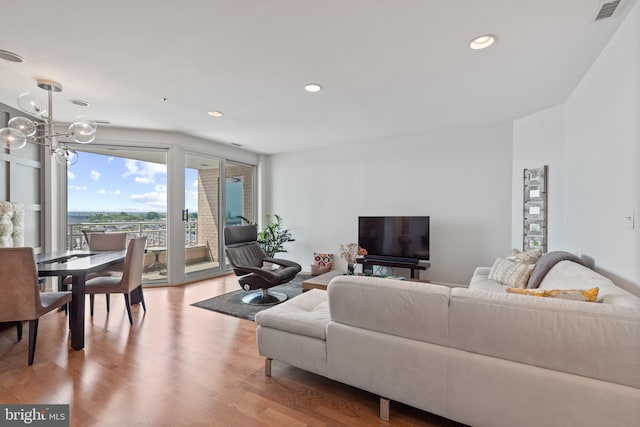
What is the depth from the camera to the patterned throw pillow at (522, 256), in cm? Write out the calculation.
Opposite edges: (507, 256), (541, 256)
Real span across the view ≈ 35.7 cm
Span in pixels = 541 - 507 = 34 px
Focal length ≈ 290 px
Depth = focal length × real span / span in pixels = 290 × 35.7 / 34 = 304.5 cm
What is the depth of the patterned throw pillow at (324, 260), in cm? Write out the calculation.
Opposite edges: (313, 260), (333, 260)
Real span across the view ≈ 38.1 cm
Span in pixels = 333 - 313 = 20 px
Depth = focal length × real span / span in pixels = 290 × 38.1 / 20 = 552.5 cm
